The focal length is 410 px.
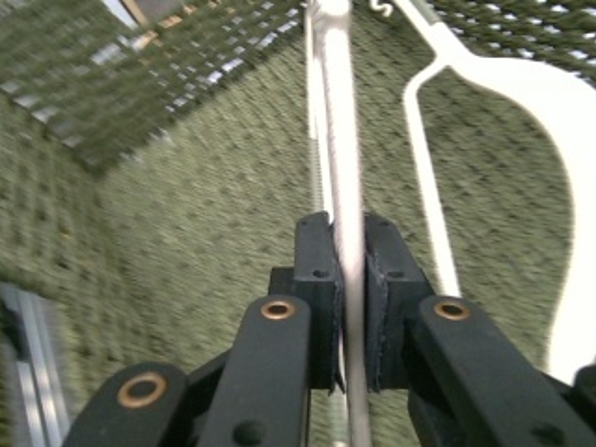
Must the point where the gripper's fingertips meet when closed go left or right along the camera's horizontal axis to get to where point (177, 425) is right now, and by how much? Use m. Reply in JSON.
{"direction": "left", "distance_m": 0.026}

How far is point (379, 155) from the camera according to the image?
23.5 cm

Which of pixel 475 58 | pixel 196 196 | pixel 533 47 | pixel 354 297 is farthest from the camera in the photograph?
pixel 196 196

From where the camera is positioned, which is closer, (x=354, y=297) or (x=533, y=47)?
(x=354, y=297)

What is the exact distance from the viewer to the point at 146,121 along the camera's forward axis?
0.289 metres

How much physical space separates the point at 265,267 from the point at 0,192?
126 mm

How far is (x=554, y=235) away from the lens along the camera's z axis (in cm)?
18.8

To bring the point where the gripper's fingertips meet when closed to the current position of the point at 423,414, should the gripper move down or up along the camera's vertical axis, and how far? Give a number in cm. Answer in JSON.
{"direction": "down", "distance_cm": 2.6}

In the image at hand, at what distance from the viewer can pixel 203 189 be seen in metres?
0.262

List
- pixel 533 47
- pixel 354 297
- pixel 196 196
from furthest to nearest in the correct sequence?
pixel 196 196 → pixel 533 47 → pixel 354 297

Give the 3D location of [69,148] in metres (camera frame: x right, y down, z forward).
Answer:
(-0.154, -0.051, 0.273)

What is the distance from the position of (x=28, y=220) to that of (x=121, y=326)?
2.53 inches

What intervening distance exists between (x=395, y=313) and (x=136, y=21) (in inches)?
10.00

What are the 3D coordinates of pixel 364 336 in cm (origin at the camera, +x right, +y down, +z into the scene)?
(1.4, 2.5, 8.8)

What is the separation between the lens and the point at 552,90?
0.140 m

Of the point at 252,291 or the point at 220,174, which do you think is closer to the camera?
the point at 252,291

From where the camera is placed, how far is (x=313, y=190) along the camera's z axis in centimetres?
23.7

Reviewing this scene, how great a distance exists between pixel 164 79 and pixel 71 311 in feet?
0.573

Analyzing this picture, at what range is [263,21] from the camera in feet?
0.942

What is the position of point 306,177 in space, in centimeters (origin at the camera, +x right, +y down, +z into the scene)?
(0.5, -2.7, 24.3)

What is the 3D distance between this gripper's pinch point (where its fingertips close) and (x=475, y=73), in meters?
0.113

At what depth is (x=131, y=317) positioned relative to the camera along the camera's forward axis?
8.45 inches

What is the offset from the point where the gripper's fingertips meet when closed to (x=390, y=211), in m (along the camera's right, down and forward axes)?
(0.039, -0.014, 0.104)

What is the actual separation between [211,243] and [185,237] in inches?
0.77

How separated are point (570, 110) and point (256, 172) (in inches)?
6.69

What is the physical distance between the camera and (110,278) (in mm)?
218

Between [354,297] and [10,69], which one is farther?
[10,69]
